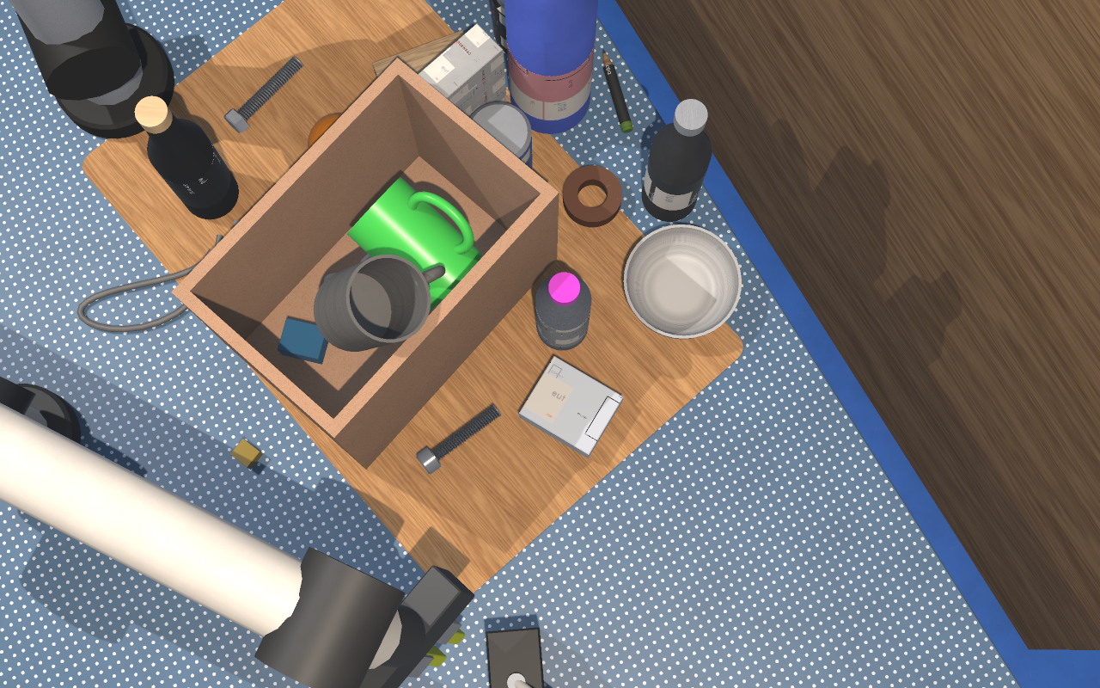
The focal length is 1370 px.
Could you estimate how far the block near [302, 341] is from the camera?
1.41 m.
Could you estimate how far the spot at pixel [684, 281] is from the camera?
1.46 m.
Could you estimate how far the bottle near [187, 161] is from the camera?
1.33 m.
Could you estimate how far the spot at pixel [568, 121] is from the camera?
1.47 m.
